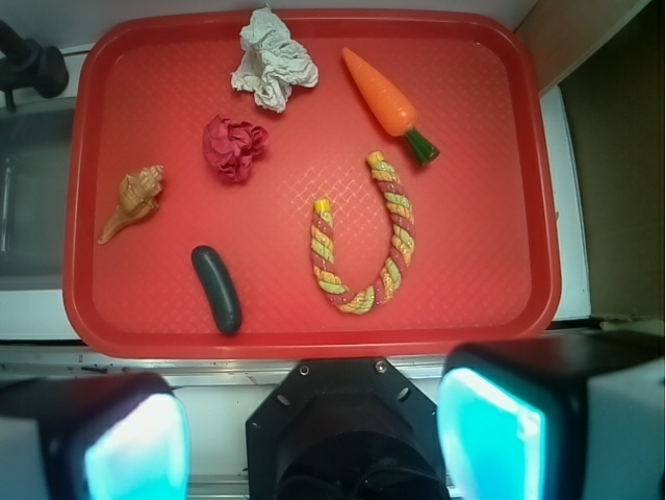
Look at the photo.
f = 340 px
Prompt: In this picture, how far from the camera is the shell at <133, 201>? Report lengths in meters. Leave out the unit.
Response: 0.282

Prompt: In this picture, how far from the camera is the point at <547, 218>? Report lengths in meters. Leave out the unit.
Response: 0.290

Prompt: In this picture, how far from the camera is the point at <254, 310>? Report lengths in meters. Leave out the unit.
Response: 0.292

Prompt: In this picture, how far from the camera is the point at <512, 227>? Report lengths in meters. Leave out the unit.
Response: 0.304

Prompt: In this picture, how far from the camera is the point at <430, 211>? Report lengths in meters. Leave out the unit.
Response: 0.302

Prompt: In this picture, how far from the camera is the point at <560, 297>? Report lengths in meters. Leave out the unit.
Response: 0.286

